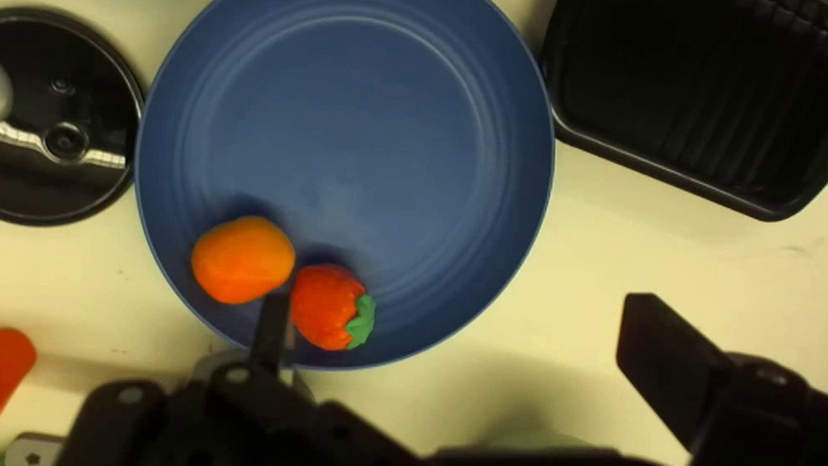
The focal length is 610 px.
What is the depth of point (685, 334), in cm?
13.2
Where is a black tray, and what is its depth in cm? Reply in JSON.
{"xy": [703, 46], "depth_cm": 41.3}
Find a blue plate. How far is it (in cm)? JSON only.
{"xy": [346, 118], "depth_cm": 37.6}
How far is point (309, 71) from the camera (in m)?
0.362
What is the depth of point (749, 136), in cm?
43.9
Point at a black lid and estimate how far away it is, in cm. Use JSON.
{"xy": [36, 171], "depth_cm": 34.2}
